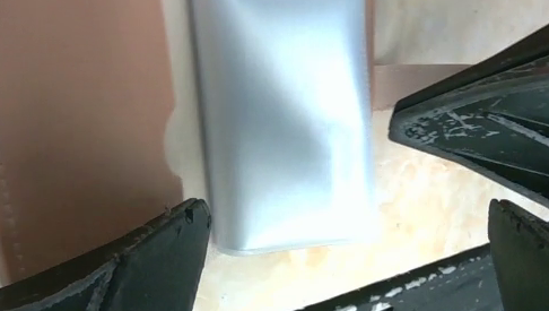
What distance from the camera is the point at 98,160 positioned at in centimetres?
15.4

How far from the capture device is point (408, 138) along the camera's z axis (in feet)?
0.57

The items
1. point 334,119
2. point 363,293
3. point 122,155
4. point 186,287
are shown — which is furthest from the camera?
point 363,293

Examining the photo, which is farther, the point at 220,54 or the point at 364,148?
the point at 364,148

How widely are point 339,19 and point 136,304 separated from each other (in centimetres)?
11.3

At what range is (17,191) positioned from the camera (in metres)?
0.14

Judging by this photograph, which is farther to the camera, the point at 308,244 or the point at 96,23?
the point at 308,244

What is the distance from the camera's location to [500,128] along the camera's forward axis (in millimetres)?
158

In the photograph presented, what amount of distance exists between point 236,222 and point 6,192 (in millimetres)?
70

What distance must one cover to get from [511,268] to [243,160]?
0.09 m

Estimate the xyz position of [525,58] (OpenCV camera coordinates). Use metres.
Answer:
(0.082, -0.032, 0.148)

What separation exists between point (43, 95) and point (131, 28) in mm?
30

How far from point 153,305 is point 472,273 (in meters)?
0.27

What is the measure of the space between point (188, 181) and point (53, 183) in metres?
0.04

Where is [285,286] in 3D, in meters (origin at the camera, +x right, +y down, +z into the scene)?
(0.006, 0.059, 0.221)

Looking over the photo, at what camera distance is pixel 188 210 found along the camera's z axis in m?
0.14

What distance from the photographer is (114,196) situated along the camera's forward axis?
0.16 m

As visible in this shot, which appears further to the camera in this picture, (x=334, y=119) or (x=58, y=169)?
(x=334, y=119)

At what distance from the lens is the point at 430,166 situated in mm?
263

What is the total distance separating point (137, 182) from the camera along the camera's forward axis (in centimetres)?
16.4

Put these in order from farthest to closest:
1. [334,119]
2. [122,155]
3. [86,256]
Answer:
1. [334,119]
2. [122,155]
3. [86,256]

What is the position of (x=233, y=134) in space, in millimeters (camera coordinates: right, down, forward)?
(-13, -7, 168)

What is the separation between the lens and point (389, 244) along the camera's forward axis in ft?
0.85
